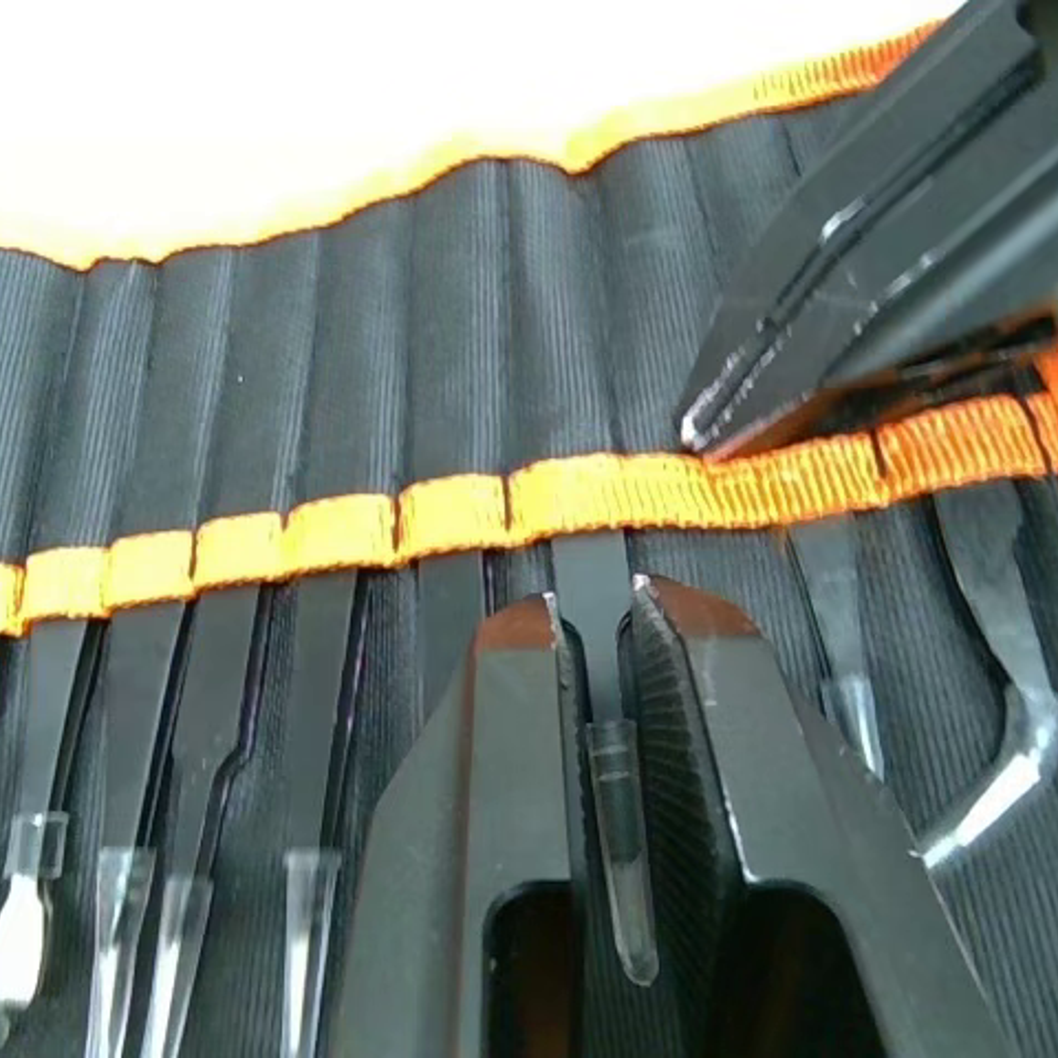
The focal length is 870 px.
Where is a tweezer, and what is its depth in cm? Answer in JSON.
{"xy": [1034, 166], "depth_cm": 8.9}
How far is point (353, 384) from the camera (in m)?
0.13
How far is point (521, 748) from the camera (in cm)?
6.5
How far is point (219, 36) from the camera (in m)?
0.19
